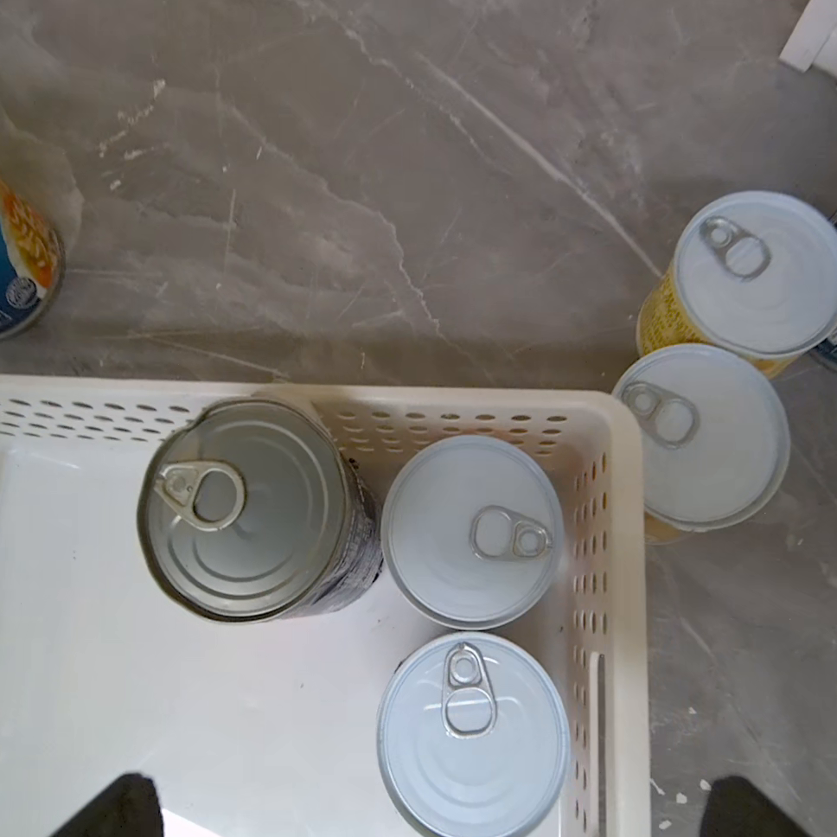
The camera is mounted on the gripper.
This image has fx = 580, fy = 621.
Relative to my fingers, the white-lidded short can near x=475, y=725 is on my right.
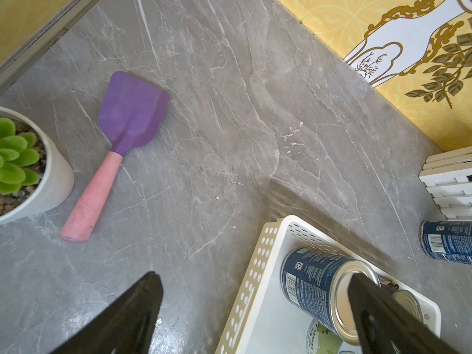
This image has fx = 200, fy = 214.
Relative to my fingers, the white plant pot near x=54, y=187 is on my left.
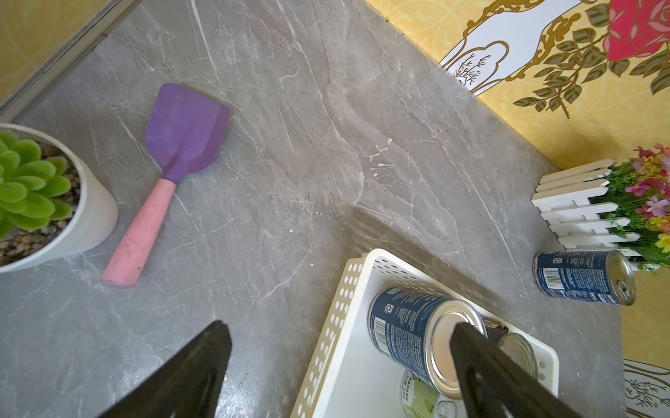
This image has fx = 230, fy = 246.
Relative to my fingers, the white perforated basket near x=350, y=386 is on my right.
